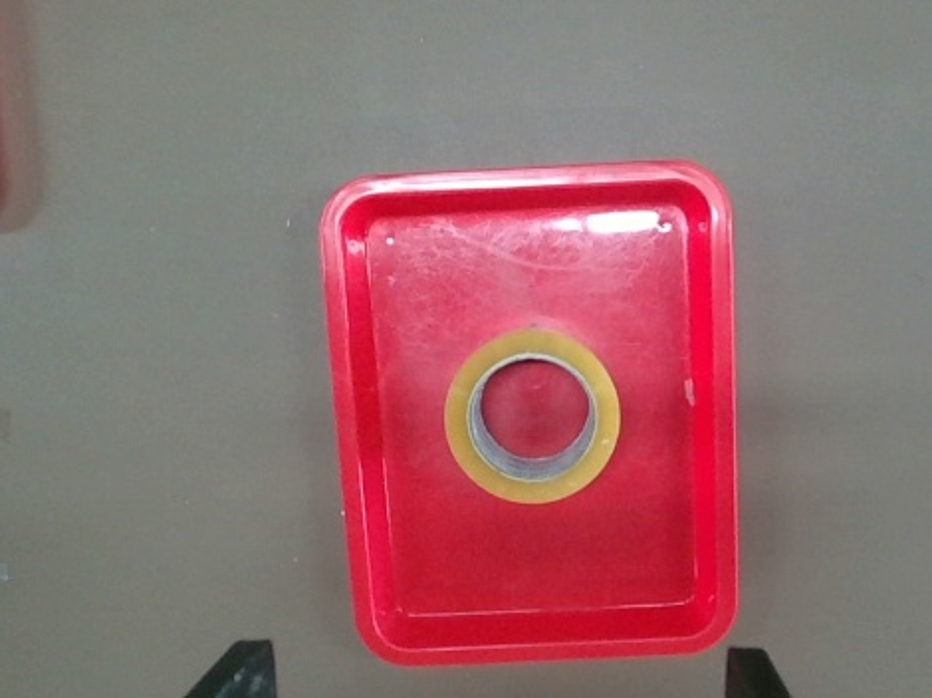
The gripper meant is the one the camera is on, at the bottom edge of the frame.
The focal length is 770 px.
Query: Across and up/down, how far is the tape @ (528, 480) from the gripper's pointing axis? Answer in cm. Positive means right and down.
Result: -0.5, 3.9
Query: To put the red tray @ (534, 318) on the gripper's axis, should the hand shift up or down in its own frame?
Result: up
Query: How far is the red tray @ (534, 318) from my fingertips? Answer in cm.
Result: 38.2
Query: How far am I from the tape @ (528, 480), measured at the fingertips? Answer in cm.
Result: 32.9
